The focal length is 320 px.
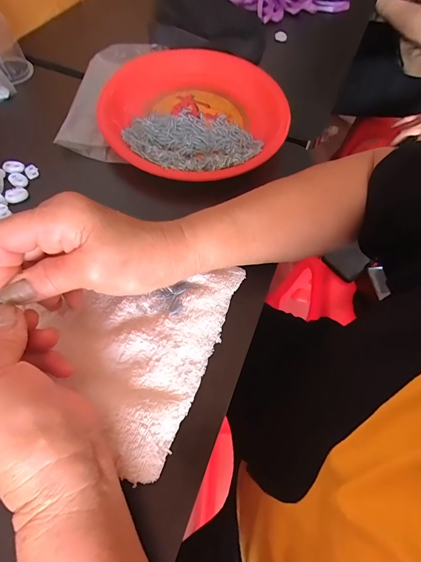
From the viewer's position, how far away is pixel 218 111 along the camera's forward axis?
0.426 meters

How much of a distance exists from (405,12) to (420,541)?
3.518 ft

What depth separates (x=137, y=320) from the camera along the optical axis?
0.269 meters

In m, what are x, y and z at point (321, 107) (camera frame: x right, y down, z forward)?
(0.342, -0.536, 0.998)

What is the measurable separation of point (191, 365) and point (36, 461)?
121mm

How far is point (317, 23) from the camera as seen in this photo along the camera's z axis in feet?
2.128

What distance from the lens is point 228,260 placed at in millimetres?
258

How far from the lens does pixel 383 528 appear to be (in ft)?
0.543

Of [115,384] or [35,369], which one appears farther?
[115,384]

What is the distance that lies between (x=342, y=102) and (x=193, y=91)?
2.425 feet

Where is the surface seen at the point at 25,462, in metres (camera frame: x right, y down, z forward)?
(-0.089, 0.087, 0.156)

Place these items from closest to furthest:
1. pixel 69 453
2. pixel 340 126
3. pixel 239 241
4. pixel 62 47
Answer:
1. pixel 69 453
2. pixel 239 241
3. pixel 62 47
4. pixel 340 126

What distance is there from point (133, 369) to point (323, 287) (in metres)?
0.512

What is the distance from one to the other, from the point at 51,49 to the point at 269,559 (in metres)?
0.770

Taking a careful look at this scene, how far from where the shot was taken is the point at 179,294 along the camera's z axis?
278 millimetres

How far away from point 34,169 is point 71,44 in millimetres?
394

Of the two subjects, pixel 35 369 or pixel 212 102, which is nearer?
pixel 35 369

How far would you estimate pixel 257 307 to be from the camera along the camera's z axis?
461 mm

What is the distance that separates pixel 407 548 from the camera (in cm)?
15.4

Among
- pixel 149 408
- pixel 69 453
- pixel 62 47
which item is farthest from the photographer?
pixel 62 47

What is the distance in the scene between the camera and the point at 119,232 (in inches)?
7.91

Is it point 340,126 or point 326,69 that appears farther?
point 340,126

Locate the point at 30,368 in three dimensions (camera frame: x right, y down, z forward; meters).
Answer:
(-0.100, 0.048, 0.180)
